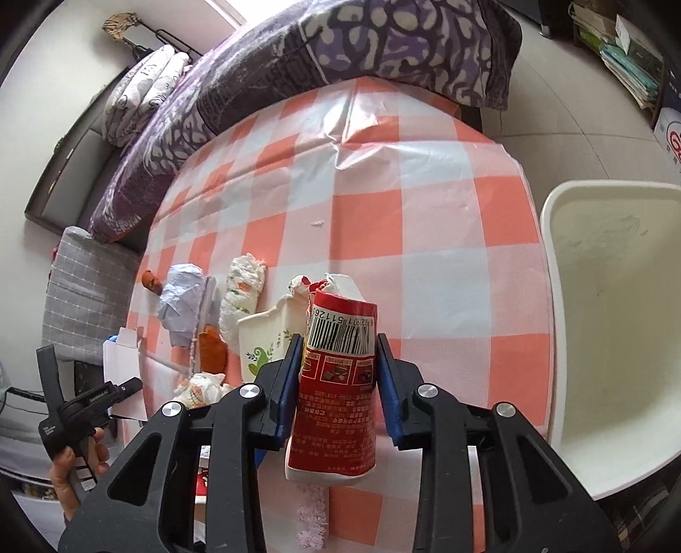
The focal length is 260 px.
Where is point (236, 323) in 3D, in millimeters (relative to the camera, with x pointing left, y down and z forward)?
(85, 37, 199)

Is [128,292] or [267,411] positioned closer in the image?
[267,411]

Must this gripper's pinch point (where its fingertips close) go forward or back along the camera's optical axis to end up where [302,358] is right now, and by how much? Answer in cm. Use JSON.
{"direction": "back", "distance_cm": 2.6}

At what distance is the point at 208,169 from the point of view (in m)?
0.36

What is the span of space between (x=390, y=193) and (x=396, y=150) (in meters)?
0.05

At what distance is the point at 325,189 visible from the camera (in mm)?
221

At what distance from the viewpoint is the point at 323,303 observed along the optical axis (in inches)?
3.90

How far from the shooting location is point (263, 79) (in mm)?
335

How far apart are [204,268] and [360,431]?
27.1 cm

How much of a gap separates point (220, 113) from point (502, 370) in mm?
561

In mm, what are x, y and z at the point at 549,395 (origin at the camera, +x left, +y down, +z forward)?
(-121, 68, 104)

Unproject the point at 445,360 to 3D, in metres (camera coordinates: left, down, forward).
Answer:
(-0.063, 0.050, 0.143)

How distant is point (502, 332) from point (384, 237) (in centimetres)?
10.4

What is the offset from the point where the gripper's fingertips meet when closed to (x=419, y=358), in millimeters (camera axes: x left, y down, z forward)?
(-47, 13, 22)

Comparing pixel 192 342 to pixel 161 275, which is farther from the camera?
pixel 161 275

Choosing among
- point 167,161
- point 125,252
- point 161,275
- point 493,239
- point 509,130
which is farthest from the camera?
point 125,252

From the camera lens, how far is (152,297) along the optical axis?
0.35 m

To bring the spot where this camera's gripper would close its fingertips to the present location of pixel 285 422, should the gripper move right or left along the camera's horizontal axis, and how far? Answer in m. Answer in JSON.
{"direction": "left", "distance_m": 0.018}

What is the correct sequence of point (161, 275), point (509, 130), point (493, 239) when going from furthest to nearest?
1. point (509, 130)
2. point (161, 275)
3. point (493, 239)

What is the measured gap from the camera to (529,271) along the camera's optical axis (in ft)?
0.43

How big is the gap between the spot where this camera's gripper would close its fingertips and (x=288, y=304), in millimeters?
43

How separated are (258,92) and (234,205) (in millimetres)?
244

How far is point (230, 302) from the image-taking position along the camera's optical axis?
0.662 feet

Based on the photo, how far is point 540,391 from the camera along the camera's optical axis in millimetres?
108

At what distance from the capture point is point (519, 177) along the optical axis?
0.488ft

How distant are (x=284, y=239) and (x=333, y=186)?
0.06 metres

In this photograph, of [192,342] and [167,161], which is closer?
[192,342]
